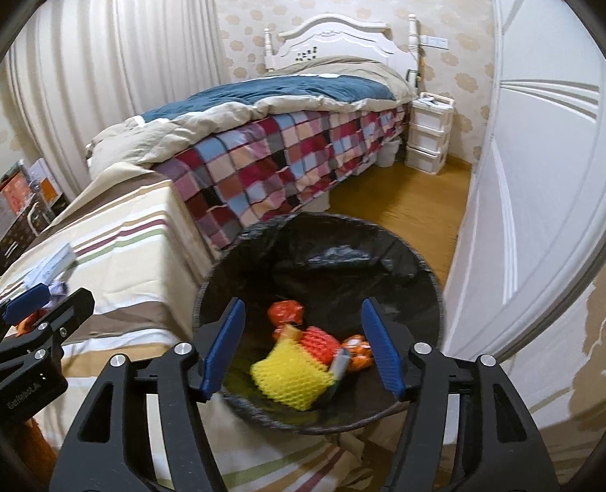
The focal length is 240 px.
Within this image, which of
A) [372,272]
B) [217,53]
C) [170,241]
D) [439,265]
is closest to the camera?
[170,241]

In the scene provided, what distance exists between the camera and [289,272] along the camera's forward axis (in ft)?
1.124

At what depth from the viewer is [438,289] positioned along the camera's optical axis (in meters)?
0.225

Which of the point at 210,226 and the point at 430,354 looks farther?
the point at 210,226

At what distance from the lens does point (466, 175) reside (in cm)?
152.0

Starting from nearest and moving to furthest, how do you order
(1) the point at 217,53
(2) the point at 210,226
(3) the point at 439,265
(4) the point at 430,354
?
1. (4) the point at 430,354
2. (2) the point at 210,226
3. (3) the point at 439,265
4. (1) the point at 217,53

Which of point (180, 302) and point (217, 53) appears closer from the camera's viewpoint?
point (180, 302)

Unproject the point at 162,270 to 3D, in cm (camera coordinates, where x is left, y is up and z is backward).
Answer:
(13.0, -2.3, -19.1)

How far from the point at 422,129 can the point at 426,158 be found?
224 millimetres

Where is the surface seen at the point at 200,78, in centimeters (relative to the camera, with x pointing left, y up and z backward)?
(100.4, 163.3, -172.5)

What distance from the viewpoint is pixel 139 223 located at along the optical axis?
0.245 m

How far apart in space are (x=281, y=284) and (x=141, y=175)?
1.013ft

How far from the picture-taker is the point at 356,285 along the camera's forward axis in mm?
319

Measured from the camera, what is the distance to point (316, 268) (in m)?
0.332

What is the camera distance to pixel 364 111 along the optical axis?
0.988m

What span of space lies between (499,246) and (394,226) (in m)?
0.861

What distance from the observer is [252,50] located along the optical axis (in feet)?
6.184

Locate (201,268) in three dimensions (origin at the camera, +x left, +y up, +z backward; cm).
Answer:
(15.6, -3.4, -34.1)

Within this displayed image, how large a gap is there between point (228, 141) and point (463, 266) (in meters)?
0.776

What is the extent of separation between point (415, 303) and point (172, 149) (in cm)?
54.6

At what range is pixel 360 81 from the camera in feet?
3.353

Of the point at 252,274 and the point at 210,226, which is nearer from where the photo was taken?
the point at 252,274

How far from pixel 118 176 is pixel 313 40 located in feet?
7.296
